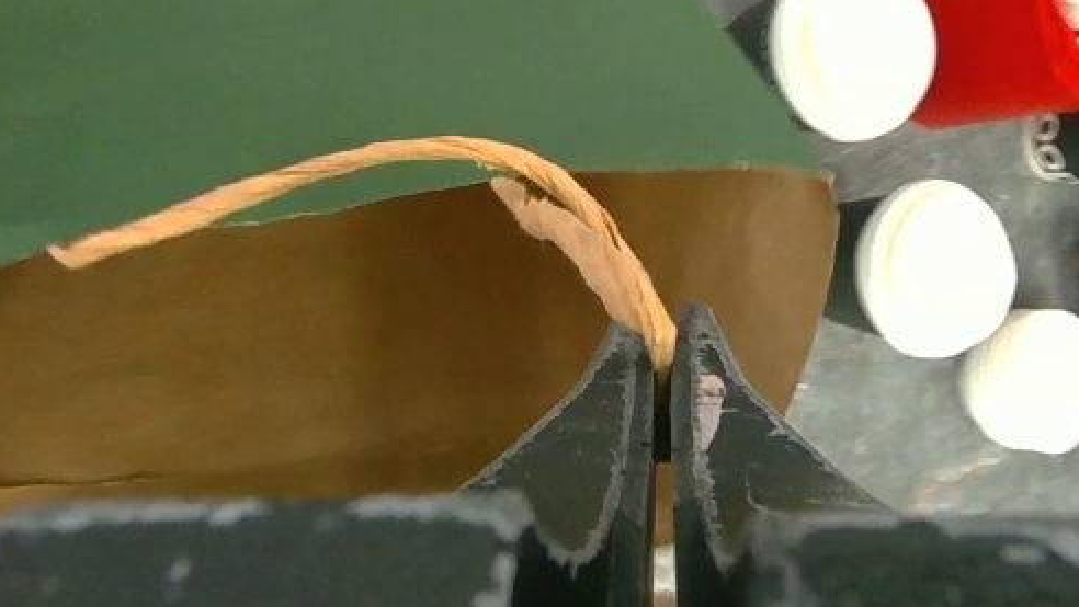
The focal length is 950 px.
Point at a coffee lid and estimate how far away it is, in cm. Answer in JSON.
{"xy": [1034, 369], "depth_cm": 60.7}
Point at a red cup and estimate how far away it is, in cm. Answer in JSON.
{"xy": [1014, 69], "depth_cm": 51.2}
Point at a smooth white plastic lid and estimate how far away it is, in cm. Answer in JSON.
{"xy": [852, 20], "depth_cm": 45.0}
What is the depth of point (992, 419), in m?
0.617
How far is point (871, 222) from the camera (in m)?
0.472
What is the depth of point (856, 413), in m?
0.593
